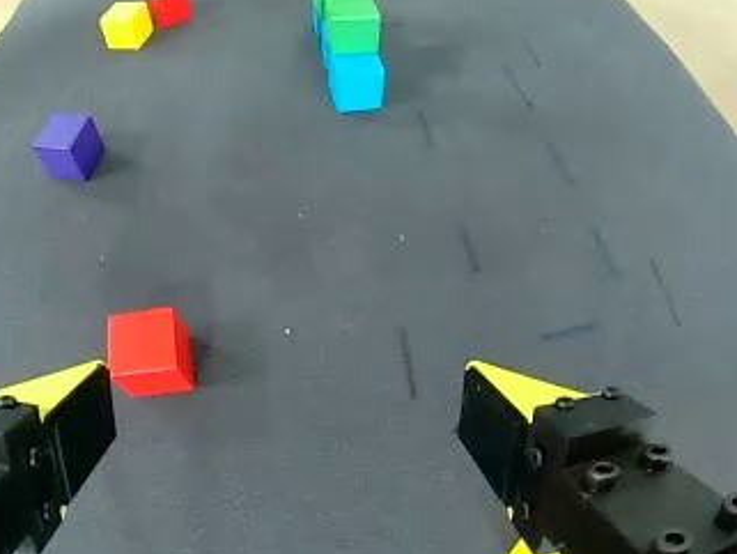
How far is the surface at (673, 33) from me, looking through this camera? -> 180.4 centimetres
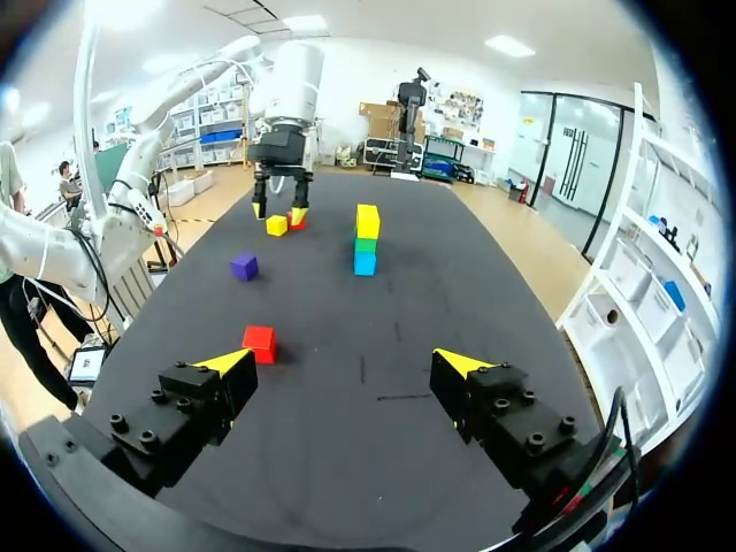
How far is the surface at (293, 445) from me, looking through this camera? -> 17.4 centimetres
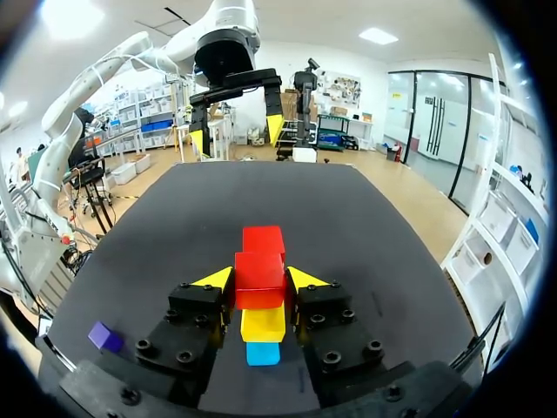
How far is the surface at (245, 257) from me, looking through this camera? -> 11.6 centimetres
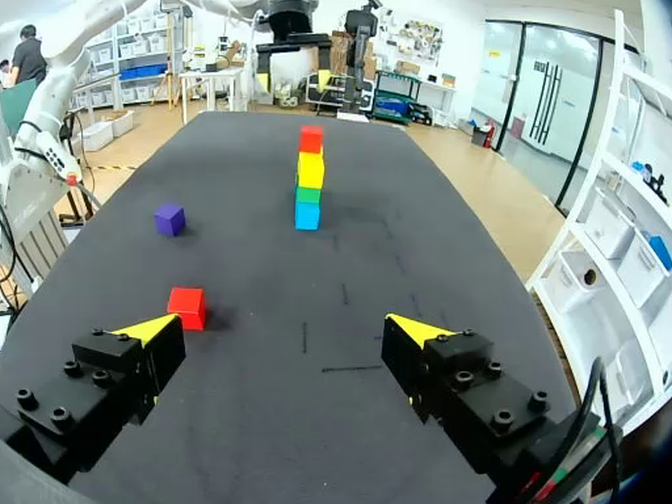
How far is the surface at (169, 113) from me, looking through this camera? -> 291.2 centimetres
